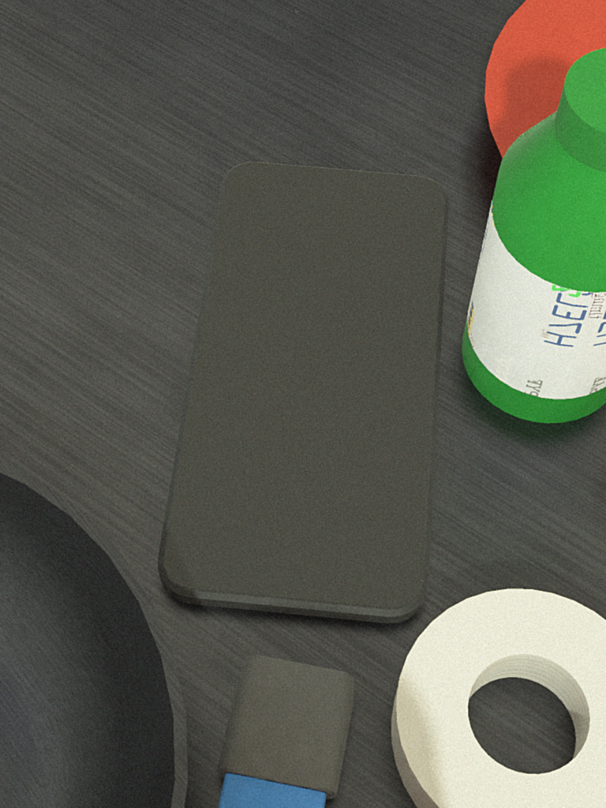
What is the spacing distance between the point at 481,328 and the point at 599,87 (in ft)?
0.302

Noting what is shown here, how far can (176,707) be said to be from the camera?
0.310m

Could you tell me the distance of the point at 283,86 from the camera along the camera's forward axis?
1.561ft

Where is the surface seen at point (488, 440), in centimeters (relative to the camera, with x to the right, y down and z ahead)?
(5.8, 1.1, 40.2)

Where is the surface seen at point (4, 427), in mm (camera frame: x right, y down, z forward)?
(-92, 7, 403)

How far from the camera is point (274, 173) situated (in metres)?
0.444

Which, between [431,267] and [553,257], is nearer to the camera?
[553,257]

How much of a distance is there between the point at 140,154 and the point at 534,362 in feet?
0.546

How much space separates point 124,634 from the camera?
13.06 inches

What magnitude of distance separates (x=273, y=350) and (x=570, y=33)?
17.2 cm

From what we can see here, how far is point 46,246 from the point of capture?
0.438 meters

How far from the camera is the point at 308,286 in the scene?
0.421 metres

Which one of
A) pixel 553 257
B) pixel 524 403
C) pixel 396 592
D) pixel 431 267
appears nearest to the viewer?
pixel 553 257

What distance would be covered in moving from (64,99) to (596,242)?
0.737ft

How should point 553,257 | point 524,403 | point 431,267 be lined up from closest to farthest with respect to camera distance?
point 553,257, point 524,403, point 431,267

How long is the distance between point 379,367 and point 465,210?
7.7cm

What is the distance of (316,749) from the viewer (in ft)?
1.124

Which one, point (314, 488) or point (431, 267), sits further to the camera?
point (431, 267)

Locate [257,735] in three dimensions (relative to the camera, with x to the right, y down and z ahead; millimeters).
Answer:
(-12, 88, 344)

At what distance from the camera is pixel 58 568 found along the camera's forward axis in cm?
34.5

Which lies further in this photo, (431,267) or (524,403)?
(431,267)

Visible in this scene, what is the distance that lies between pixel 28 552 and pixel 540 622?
0.458ft

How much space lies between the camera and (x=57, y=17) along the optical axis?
0.492 metres
